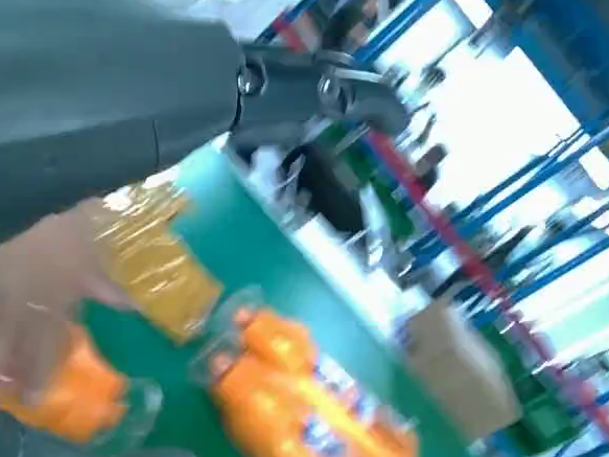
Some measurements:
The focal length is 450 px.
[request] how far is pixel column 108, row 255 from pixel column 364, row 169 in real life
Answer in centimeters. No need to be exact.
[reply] I get 224 cm.
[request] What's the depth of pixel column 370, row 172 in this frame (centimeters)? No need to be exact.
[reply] Approximately 258 cm.
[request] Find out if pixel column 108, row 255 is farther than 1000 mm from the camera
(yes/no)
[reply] No
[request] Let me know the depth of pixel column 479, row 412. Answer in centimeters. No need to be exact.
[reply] Somewhere near 89 cm.
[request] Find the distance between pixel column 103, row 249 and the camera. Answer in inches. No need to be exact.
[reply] Roughly 17 in from the viewpoint.
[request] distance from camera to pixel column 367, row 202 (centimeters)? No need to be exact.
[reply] The depth is 107 cm.
